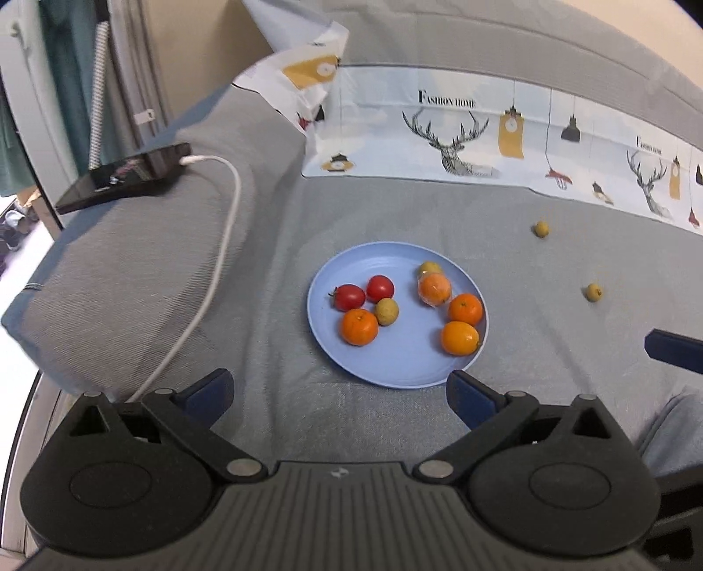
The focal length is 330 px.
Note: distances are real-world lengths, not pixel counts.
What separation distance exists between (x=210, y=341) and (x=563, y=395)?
35.9cm

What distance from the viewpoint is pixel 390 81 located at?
56.5cm

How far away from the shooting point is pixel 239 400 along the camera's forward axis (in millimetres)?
289

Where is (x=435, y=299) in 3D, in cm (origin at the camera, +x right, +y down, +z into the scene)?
(10.2, 0.6, 35.4)

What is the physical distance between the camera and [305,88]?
525 millimetres

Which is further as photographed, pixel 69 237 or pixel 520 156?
pixel 520 156

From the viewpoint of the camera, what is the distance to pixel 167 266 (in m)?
0.22

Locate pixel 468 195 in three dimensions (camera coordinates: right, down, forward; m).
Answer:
(0.219, -0.172, 0.527)

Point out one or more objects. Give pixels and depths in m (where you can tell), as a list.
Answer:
- small yellowish fruits (387, 311): 0.341 m
- round pale-blue plate (408, 373): 0.312 m
- blue plate (387, 377): 0.308 m
- tomatoes (349, 296): 0.349 m
- white cable (220, 263)
- grey fabric couch seat (396, 210): 0.495 m

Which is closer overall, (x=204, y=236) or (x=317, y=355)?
(x=204, y=236)

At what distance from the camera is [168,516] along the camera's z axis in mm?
41

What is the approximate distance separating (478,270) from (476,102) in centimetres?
42.3

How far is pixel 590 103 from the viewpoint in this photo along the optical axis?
0.50 metres

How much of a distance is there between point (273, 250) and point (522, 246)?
1.212ft

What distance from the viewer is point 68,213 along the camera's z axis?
24.0 cm

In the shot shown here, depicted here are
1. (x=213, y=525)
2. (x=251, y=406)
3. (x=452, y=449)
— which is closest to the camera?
(x=213, y=525)

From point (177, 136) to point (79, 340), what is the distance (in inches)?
9.93

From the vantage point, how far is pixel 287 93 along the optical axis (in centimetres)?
48.8
